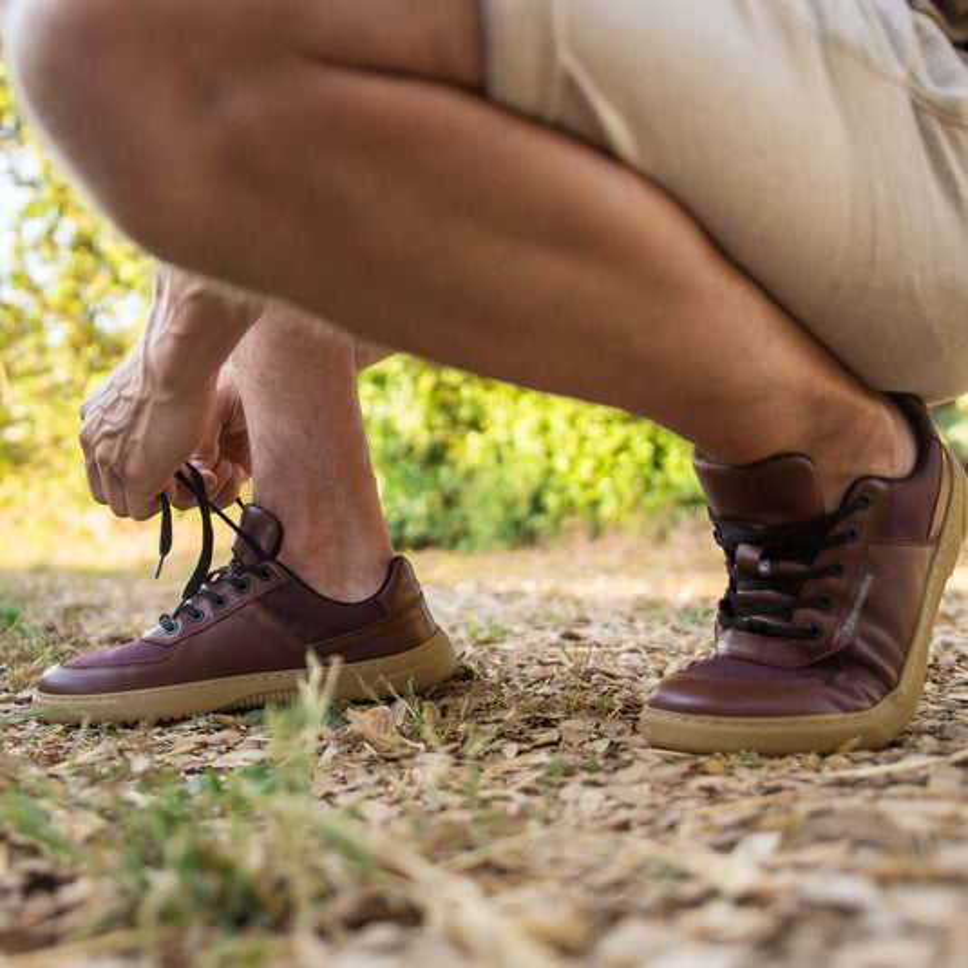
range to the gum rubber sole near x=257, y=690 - 42.4 inches
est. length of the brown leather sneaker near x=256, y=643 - 10.6 inches
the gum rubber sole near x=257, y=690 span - 11.2 inches
